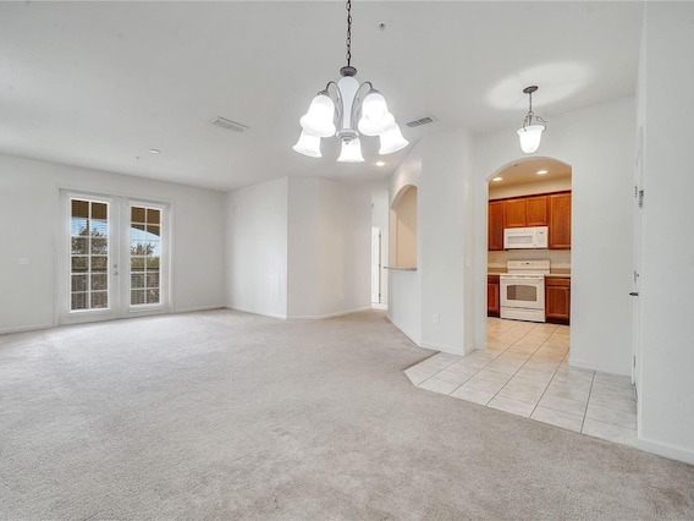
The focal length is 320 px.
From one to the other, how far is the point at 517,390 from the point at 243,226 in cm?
639

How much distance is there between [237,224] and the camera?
7.74 m

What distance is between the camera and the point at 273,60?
8.83 feet

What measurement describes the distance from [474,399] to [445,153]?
117 inches

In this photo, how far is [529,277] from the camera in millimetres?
6234

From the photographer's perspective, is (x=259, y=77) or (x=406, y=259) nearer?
(x=259, y=77)

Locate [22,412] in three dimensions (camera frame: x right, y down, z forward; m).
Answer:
(-2.54, 1.19, 2.52)

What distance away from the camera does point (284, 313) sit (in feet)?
21.7

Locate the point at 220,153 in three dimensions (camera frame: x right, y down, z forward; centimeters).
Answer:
(-201, -169, 512)

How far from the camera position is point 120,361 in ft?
12.5

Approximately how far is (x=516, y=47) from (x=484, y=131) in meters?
1.70

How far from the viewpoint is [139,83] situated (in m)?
3.07

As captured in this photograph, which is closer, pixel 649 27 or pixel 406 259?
pixel 649 27

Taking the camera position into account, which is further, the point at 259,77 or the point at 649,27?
the point at 259,77

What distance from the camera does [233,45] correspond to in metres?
2.51

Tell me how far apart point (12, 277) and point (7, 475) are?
5.06 metres

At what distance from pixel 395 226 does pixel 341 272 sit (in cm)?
158

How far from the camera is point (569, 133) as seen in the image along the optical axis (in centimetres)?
369

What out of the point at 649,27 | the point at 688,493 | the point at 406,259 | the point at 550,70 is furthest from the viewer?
the point at 406,259

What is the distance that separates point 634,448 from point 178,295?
7663 millimetres

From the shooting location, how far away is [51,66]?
110 inches

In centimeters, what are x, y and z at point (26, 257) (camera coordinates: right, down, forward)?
(-535, -5, 537)

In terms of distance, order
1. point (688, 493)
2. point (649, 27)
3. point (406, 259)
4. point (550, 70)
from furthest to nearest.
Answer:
point (406, 259) > point (550, 70) > point (649, 27) > point (688, 493)
